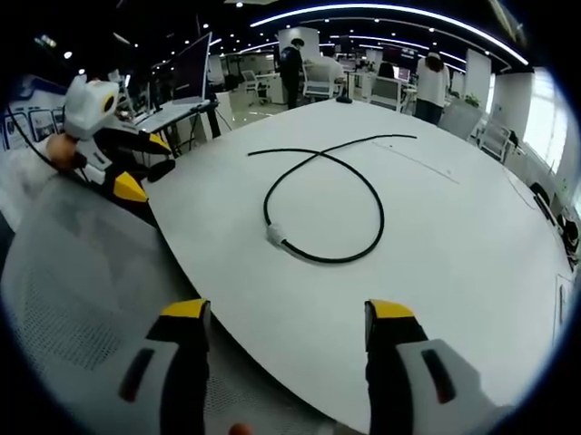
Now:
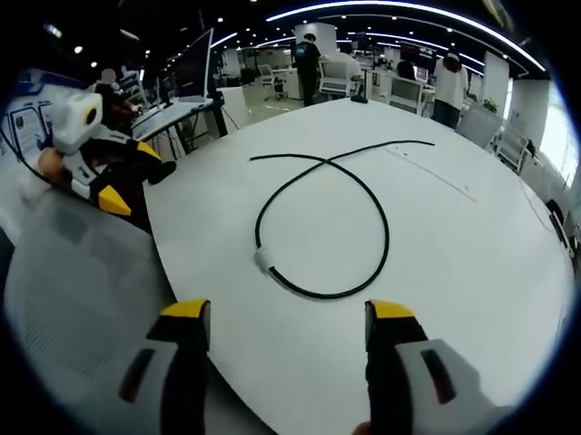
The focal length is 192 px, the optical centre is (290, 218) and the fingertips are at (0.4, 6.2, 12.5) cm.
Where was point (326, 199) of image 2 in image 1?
[324, 185]
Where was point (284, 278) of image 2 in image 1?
[296, 248]
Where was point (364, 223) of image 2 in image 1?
[360, 203]
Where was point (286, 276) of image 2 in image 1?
[296, 248]
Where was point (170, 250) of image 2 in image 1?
[179, 239]
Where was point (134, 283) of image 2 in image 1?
[139, 275]
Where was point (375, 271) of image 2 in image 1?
[373, 241]
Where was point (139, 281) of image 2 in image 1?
[145, 272]
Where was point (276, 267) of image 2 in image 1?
[287, 240]
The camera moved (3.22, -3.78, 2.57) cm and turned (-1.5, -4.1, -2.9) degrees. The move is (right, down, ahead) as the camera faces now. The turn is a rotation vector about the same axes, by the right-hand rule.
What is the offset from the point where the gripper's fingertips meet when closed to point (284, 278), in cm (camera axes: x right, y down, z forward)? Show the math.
In image 1: (296, 248)
Lens distortion: small
Without the rotation = (296, 248) rotated by (1.5, 4.1, 2.9) degrees = (308, 244)
Parallax in y = 244 − 278 = -34 px
Pixels from centre = 244 − 218 = 26 px
Depth = (focal length × move down − pixels from centre × move ahead) / parallax = (192 × (-3.78) − 26 × 2.57) / (-34) = (-725.76 − 66.82) / (-34) = -792.58 / (-34) = 23.3 cm
Right of the camera ≈ -0.7 cm
Down from the camera ≈ 7.6 cm
From the fingertips = (right, down, depth) − fingertips = (-0.7, 7.6, 23.3) − (0.4, 6.2, 12.5) = (-1.1, 1.4, 10.8) cm
Would the fingertips close on that exact spot? no
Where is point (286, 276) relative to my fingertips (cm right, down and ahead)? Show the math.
In image 1: (296, 248)
Lens distortion: small
Without the rotation = (296, 248) rotated by (1.5, 4.1, 2.9) degrees = (308, 244)
Parallax in y = 244 − 276 = -32 px
Pixels from centre = 244 − 218 = 26 px
Depth = (focal length × move down − pixels from centre × move ahead) / parallax = (192 × (-3.78) − 26 × 2.57) / (-32) = (-725.76 − 66.82) / (-32) = -792.58 / (-32) = 24.8 cm
Right of the camera ≈ -0.5 cm
Down from the camera ≈ 7.8 cm
From the fingertips = (right, down, depth) − fingertips = (-0.5, 7.8, 24.8) − (0.4, 6.2, 12.5) = (-0.9, 1.6, 12.3) cm
Would the fingertips close on that exact spot? no
